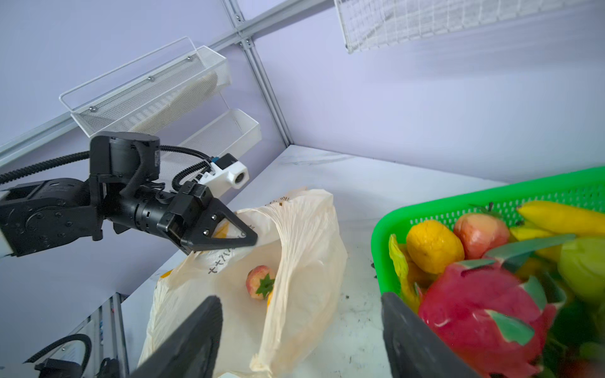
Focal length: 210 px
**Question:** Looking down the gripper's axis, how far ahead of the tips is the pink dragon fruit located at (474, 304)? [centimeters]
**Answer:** Approx. 6.6 cm.

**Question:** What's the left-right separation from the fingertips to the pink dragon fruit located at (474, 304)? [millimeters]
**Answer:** From here, 168 mm to the right.

